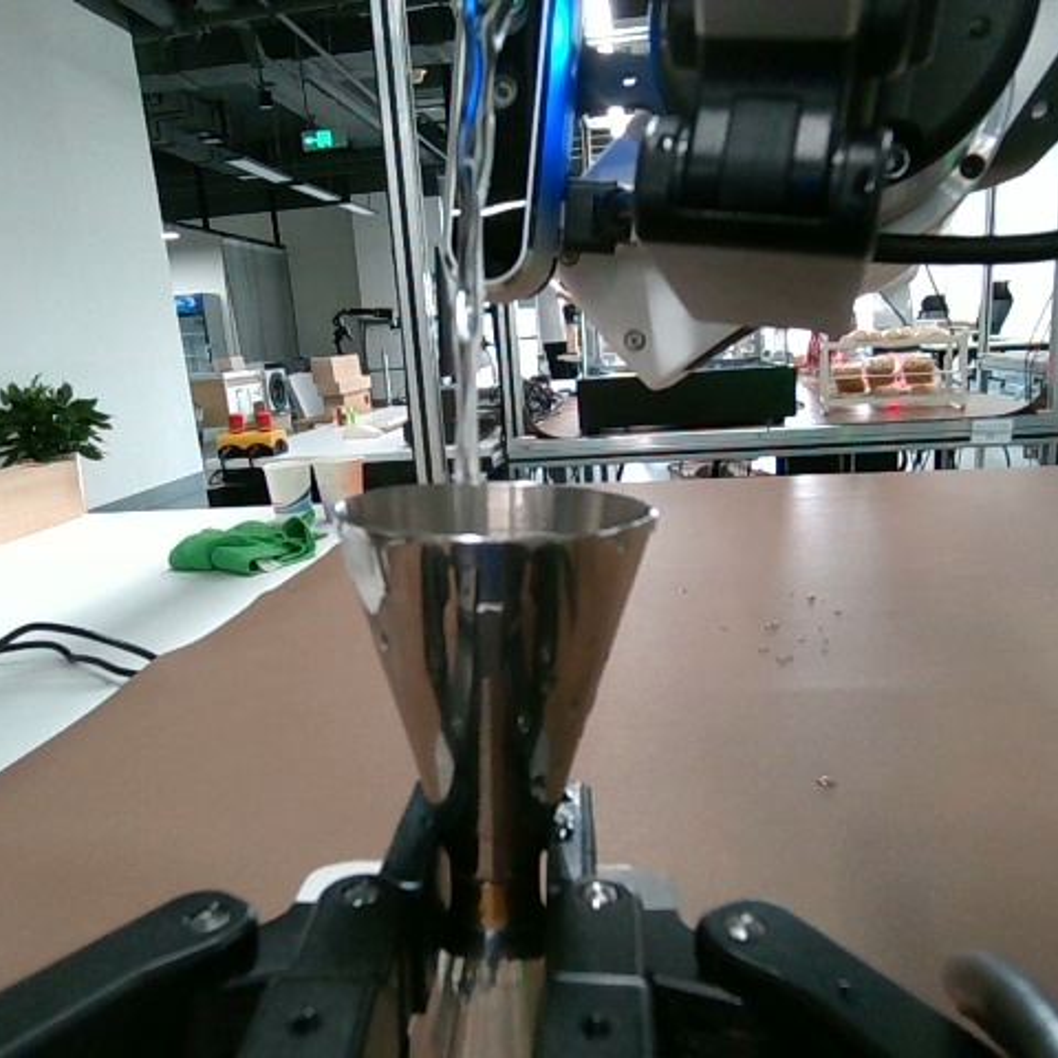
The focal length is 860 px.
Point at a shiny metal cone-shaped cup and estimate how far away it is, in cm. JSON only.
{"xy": [494, 585], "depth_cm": 10.0}
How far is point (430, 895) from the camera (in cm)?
13.6
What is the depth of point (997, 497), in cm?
103.7
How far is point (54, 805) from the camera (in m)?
0.462
